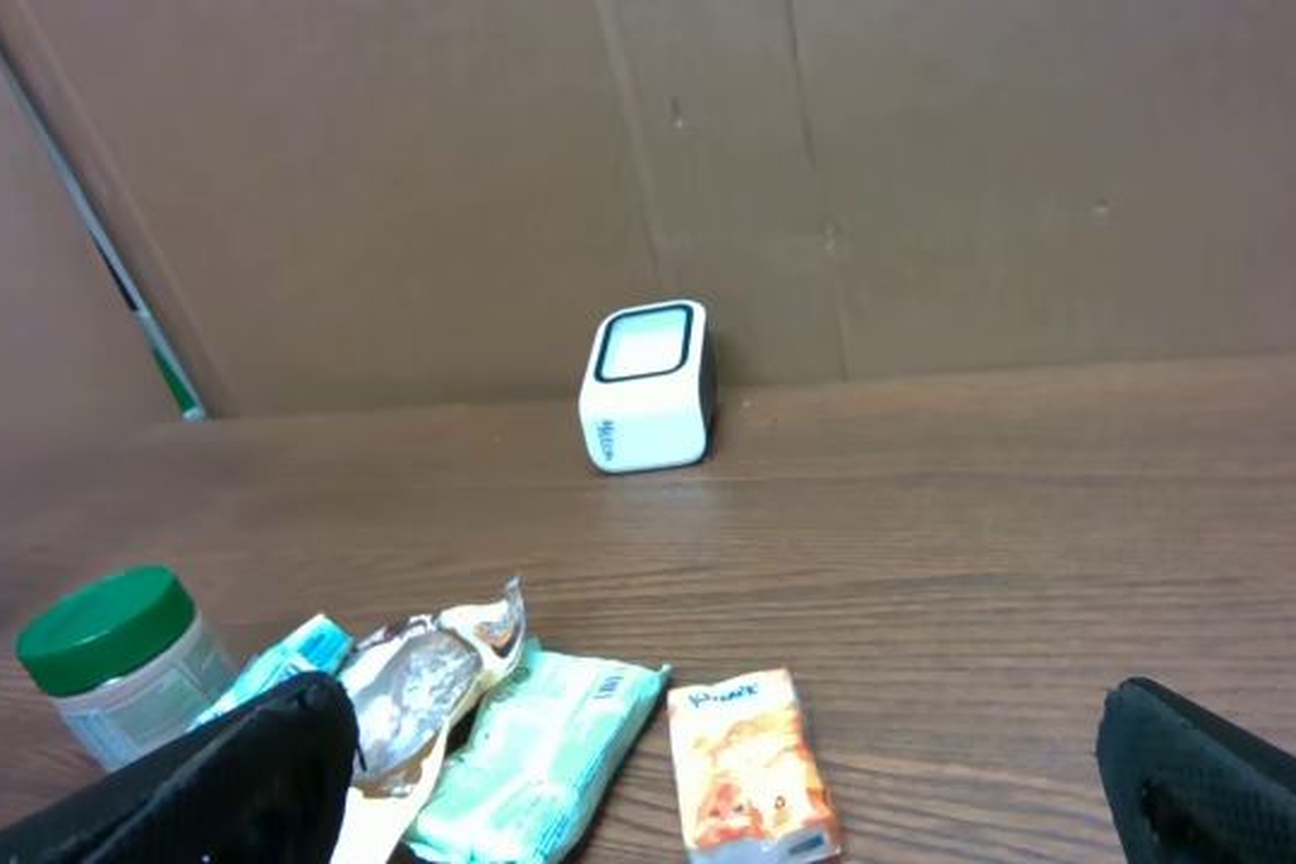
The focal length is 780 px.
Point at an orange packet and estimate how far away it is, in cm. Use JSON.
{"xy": [757, 812], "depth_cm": 26.2}
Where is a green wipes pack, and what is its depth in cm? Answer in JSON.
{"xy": [507, 812], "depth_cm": 28.0}
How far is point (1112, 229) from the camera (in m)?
0.529
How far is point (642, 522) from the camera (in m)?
0.503
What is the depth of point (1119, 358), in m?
0.567
